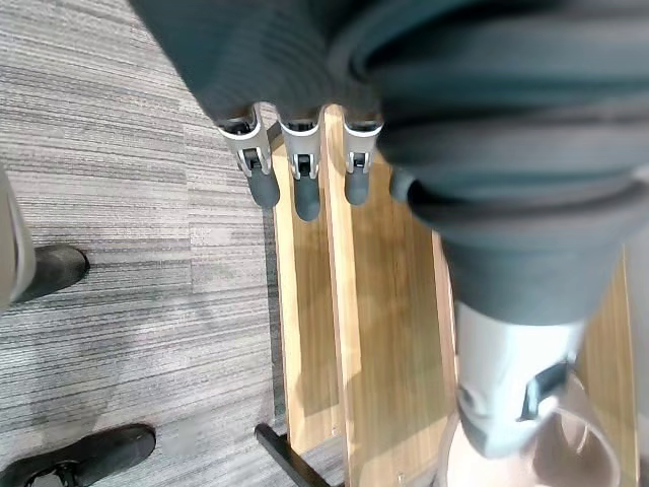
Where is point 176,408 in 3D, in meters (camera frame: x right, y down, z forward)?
(-0.269, 0.269, 0.528)

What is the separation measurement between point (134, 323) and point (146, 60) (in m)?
0.445

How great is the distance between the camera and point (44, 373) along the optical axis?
438 millimetres

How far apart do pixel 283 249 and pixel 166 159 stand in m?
0.254

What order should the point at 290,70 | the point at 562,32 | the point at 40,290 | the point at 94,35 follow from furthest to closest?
the point at 94,35
the point at 40,290
the point at 290,70
the point at 562,32

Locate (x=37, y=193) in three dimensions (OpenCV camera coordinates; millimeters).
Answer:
(-429, -85, 442)

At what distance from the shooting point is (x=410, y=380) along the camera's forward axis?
43.6 centimetres

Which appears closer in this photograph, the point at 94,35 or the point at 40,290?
the point at 40,290

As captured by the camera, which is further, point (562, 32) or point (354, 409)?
point (354, 409)

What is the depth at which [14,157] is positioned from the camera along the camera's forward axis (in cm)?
43.0

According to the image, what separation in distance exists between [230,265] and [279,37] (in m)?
0.569

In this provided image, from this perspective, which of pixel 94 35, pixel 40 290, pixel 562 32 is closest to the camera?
pixel 562 32

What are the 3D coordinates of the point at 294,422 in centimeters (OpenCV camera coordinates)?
(-6.8, 29.8, 53.7)

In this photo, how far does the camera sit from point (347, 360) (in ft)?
1.274

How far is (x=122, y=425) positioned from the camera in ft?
1.593

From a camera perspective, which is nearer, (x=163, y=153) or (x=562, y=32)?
(x=562, y=32)

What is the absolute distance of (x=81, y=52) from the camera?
1.566 ft

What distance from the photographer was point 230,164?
1.966ft

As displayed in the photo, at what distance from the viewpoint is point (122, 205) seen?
0.497 metres

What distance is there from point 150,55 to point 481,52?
67.2 centimetres

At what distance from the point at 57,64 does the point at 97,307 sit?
0.375 m

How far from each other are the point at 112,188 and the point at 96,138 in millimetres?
79

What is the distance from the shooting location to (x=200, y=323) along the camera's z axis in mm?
555
